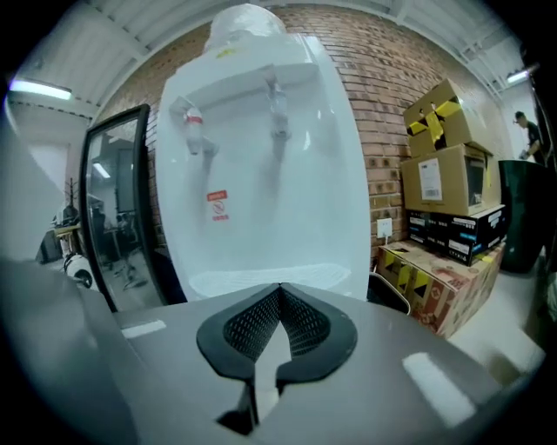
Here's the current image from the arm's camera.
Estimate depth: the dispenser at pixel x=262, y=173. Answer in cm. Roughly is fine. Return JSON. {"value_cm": 17}
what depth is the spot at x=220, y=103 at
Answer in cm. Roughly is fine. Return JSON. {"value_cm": 16}
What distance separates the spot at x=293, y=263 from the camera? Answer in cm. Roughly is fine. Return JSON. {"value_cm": 19}
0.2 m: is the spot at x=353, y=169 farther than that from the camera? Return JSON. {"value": false}
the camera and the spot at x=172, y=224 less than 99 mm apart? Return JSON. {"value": false}
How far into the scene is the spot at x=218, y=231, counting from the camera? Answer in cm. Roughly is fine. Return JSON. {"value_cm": 19}
